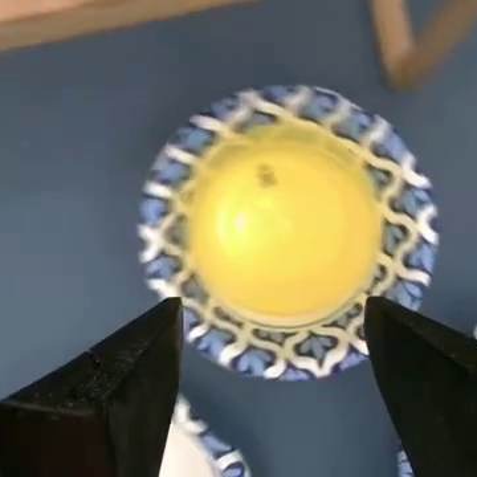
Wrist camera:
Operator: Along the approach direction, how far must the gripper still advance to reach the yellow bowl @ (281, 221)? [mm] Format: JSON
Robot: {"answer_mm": 204}
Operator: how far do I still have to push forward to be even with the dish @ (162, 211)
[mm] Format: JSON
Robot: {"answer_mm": 171}
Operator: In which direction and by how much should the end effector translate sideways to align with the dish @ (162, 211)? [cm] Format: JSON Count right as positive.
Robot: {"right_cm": -5.8}
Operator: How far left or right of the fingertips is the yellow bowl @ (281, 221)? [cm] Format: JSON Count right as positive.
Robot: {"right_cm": 2.3}
